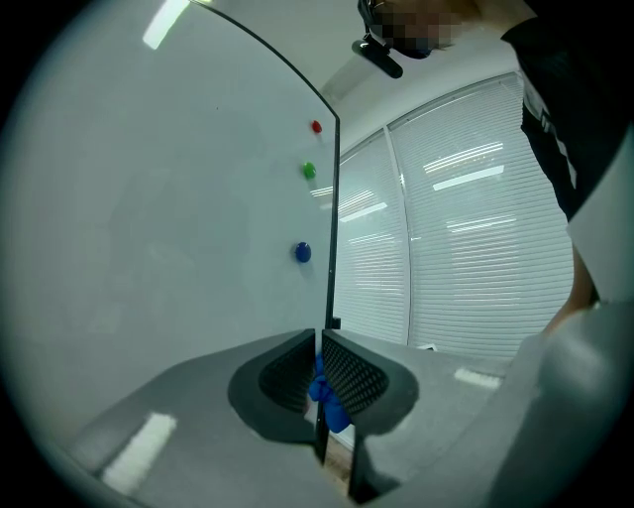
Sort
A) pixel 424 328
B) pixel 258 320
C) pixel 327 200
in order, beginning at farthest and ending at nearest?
1. pixel 424 328
2. pixel 327 200
3. pixel 258 320

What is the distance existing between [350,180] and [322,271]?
41.81 inches

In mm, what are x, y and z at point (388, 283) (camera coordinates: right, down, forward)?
(370, 153, 734)

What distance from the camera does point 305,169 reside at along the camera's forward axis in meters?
0.239

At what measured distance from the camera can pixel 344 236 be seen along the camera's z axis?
1.040 meters

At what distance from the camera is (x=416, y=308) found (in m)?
0.600

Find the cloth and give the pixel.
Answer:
[327,398]

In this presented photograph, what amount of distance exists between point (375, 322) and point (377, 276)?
256mm

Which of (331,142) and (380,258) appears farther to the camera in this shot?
(380,258)

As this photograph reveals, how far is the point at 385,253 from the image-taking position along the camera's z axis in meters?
0.780

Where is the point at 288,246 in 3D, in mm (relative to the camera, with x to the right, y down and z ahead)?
(-42, -11, 211)

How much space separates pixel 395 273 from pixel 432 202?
409 mm

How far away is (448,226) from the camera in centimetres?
56.2

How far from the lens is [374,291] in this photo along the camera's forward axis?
78.8cm

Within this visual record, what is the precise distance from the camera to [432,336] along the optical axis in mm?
521

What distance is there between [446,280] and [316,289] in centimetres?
63.7

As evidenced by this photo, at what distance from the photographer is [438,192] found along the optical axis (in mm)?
605

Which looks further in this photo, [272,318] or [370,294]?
[370,294]
